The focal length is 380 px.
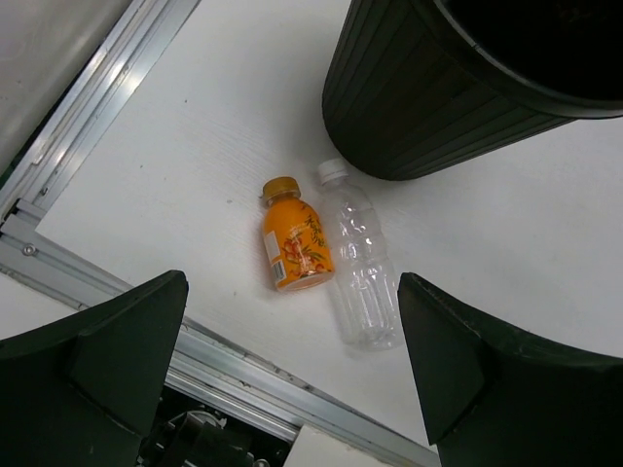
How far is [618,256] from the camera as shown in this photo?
523mm

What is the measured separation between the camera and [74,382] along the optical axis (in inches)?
3.09

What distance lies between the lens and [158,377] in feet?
0.404

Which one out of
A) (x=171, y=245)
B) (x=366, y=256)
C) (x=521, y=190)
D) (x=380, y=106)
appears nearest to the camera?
(x=380, y=106)

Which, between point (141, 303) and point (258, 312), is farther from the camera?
point (258, 312)

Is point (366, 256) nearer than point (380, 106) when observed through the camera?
No

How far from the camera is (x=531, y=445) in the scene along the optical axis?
0.066 m

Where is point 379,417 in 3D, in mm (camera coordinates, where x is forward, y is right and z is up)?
(438, 86, -208)

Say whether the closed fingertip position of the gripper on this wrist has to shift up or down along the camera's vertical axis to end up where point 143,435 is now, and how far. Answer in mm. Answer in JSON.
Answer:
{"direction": "down", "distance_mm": 42}

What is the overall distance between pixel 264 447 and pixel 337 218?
0.265 meters

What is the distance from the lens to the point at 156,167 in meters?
0.423

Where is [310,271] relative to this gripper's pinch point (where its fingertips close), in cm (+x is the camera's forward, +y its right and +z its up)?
(21.9, 1.1, -1.7)

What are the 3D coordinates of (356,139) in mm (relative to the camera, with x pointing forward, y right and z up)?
(394, 54, 101)

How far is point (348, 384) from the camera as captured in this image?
436 millimetres

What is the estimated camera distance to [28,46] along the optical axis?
374mm

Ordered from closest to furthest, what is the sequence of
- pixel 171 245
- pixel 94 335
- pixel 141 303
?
pixel 94 335, pixel 141 303, pixel 171 245

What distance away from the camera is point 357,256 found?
0.452 m

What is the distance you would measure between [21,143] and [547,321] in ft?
2.202

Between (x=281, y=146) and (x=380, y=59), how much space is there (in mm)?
196

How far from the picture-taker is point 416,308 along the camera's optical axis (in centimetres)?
12.6

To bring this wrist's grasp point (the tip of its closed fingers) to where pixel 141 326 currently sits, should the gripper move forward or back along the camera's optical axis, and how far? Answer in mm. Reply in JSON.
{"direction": "back", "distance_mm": 40}

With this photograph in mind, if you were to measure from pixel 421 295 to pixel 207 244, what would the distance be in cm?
33.6

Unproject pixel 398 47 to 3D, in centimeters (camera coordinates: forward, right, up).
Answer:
(24.4, 6.1, 12.2)

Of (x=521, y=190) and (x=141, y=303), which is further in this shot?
(x=521, y=190)

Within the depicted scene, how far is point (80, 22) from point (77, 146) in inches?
5.35

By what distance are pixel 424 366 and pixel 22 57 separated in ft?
1.519

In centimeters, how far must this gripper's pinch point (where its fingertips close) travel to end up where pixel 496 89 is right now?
15.8
